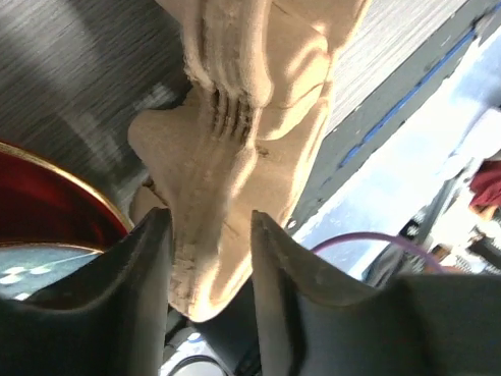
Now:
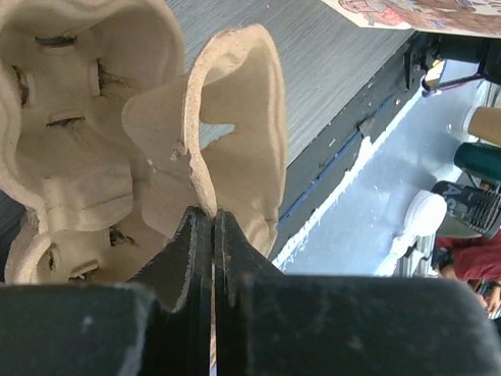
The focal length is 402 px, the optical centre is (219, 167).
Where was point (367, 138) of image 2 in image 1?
[477, 39]
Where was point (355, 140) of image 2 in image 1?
[466, 41]
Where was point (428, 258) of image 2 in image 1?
[469, 180]
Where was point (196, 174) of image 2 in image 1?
moved
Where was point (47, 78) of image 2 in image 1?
out of view
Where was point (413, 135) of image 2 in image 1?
out of view
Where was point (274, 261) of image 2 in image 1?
[353, 175]
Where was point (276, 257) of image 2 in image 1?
[356, 171]
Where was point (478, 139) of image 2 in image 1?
out of view
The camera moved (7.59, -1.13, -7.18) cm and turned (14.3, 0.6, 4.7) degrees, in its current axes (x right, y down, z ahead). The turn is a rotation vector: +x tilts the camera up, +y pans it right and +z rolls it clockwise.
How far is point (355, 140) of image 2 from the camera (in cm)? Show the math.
In image 1: (466, 41)
Lens distortion: small
Corrected for the turn = (466, 41) rotated by (-14.3, -0.6, -4.7) degrees = (442, 127)
Shift in x = 442 - 355 = 87 px
Pixels from centre = 442 - 219 = 223 px
Depth = (focal length · move right - pixels from centre · move ahead) / shift = (402 · 7.59 - 223 · (-7.18)) / 87 = (3051.18 - (-1601.14)) / 87 = 4652.32 / 87 = 53.5 cm
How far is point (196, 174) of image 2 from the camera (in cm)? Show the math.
In image 1: it moved, so can't triangulate
Depth by eye ≈ 13.9 cm
